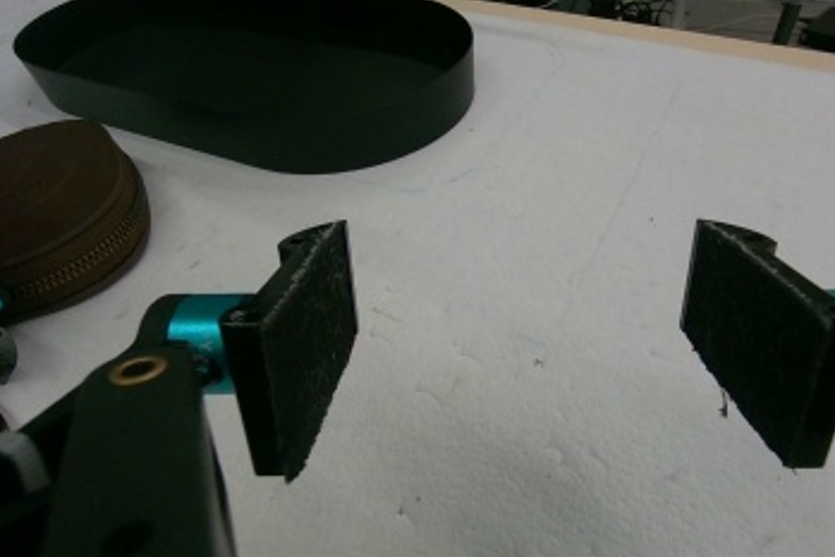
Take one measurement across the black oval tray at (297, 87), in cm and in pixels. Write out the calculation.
Real size ≈ 24.9 cm
Edge pixels: (39, 84), (472, 84)
Size in pixels = 472 - 39 = 433 px
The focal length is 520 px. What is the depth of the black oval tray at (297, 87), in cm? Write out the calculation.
Depth = focal length · real size / size in pixels = 520 · 24.9 / 433 = 29.9 cm
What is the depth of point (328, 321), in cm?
9.8
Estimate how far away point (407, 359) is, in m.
0.178
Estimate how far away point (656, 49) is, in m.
0.328
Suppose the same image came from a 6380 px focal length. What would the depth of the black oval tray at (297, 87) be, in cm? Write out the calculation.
Depth = focal length · real size / size in pixels = 6380 · 24.9 / 433 = 366.9 cm
